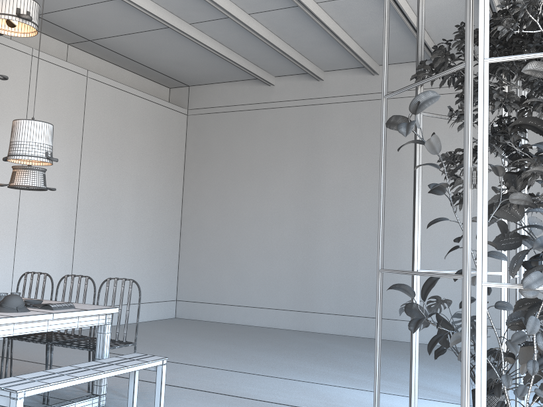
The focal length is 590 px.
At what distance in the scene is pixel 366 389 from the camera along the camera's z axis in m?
5.54

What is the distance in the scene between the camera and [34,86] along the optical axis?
804 cm

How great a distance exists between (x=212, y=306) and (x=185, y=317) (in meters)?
0.62

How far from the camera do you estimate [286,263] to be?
387 inches

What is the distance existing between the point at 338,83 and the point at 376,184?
73.1 inches

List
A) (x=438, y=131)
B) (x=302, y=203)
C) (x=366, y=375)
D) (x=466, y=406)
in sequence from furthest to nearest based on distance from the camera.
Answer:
1. (x=302, y=203)
2. (x=438, y=131)
3. (x=366, y=375)
4. (x=466, y=406)

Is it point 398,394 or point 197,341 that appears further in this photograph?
point 197,341

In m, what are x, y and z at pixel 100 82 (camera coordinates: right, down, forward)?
(-2.64, -1.87, 9.12)

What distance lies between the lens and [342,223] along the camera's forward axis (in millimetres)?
9433

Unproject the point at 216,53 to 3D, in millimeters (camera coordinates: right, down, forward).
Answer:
(-818, -2254, 8804)

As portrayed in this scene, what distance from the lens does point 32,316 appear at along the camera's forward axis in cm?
375

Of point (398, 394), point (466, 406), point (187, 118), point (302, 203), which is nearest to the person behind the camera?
point (466, 406)

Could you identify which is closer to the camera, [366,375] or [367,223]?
[366,375]

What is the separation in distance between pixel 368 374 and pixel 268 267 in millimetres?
3985

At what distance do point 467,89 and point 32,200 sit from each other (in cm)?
662

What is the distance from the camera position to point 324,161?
969 cm

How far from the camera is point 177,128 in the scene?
10.8 metres

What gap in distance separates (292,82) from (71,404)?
282 inches

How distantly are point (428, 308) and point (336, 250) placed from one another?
5.00 meters

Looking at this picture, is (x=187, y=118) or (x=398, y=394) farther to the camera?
(x=187, y=118)

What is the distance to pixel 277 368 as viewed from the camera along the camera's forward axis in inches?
252

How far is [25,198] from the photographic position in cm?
793

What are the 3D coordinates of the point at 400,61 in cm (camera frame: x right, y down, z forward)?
(203, -223, 916)
